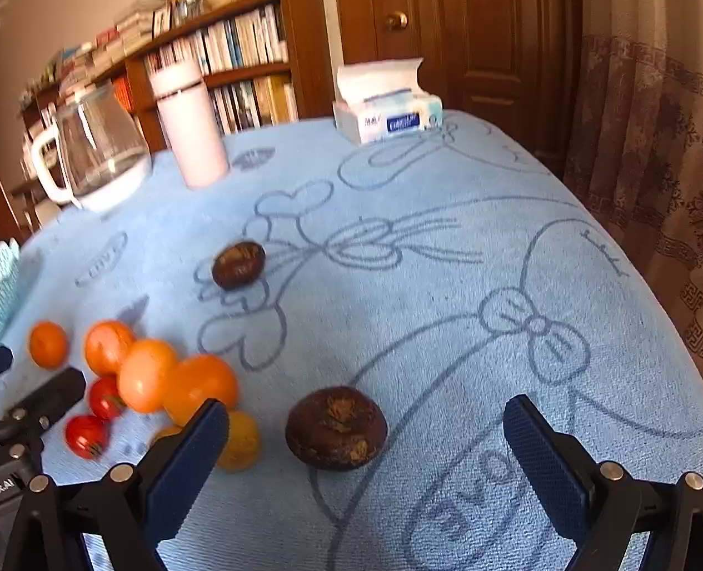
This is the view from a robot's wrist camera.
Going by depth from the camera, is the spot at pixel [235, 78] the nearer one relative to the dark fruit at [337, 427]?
No.

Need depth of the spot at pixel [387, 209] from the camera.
11.1 inches.

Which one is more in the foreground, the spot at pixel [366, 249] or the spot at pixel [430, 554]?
The spot at pixel [430, 554].

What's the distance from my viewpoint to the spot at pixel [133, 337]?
7.3 inches.

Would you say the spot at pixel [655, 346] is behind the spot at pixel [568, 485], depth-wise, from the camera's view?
Yes.

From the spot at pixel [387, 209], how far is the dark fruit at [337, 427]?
7.9 inches.

